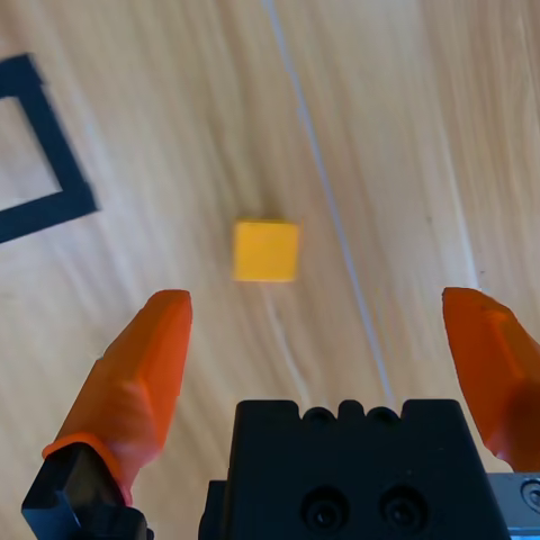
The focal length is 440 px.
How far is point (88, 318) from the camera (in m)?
0.306
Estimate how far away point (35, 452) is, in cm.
31.9
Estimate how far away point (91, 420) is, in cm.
8.8
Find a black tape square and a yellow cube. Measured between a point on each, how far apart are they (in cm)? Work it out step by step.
Black tape square: at (12, 78), depth ≈ 26.6 cm
Yellow cube: at (264, 242), depth ≈ 28.0 cm
Gap in the image plane ≈ 18.2 cm
Depth gap = 28.0 - 26.6 = 1.4 cm
Distance = √(gap in the image plane² + depth gap²) = √(18.2² + 1.4²) = 18.3 cm
